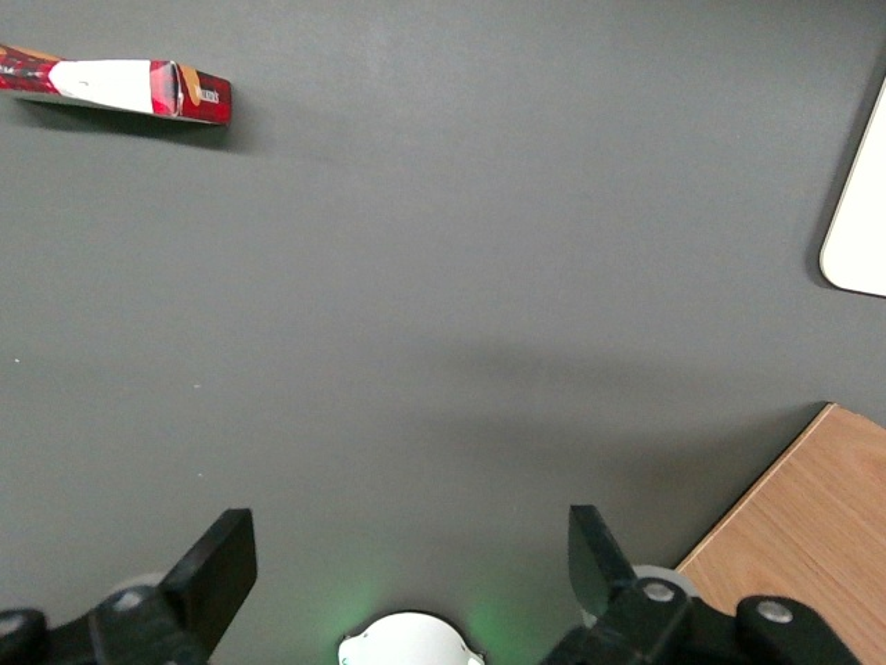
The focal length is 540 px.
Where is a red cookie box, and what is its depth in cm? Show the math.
Pixel: (119, 85)
Opposite edges: (112, 110), (118, 59)
Span in pixels = √((118 − 112)² + (110 − 59)²) = 51 px
True span ≈ 3.9 cm
Depth = focal length × true span ÷ span in pixels = 540 × 3.9 ÷ 51 = 41.3 cm
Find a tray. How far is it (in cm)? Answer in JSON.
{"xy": [861, 208], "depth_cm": 52.7}
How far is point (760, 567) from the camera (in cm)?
52.3
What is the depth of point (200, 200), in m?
0.54
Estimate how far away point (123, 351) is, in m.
0.58
